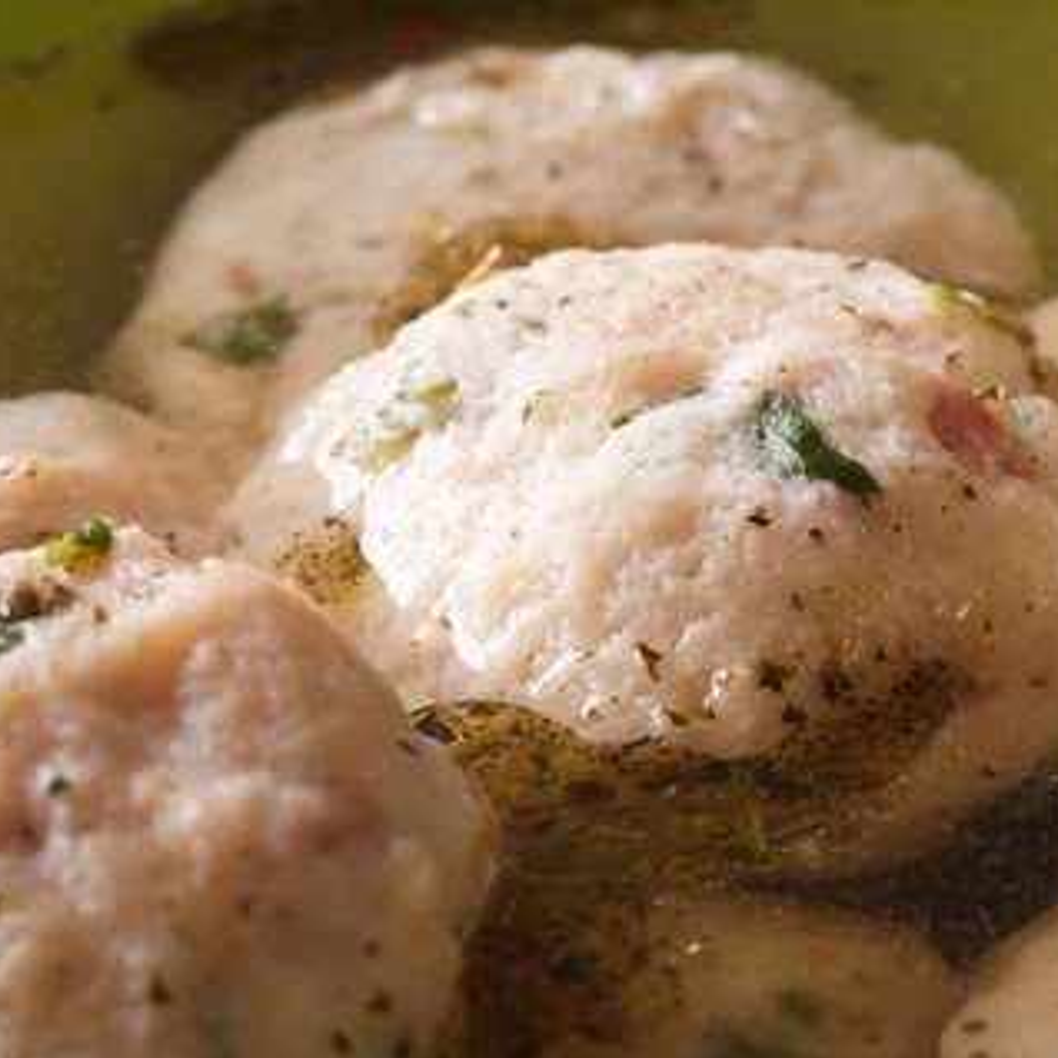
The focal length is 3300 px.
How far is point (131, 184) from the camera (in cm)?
20.6
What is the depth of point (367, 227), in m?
0.199
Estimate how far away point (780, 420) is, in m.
0.163
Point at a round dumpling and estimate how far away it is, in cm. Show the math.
Location: (517, 194)
Endpoints: (151, 281), (949, 154)
Size in the image = √((949 − 151)² + (281 − 154)²) = 808 px
Actual size ≈ 4.9 cm
Distance = focal length × actual size ÷ size in the image = 3300 × 4.9 ÷ 808 = 20.0 cm
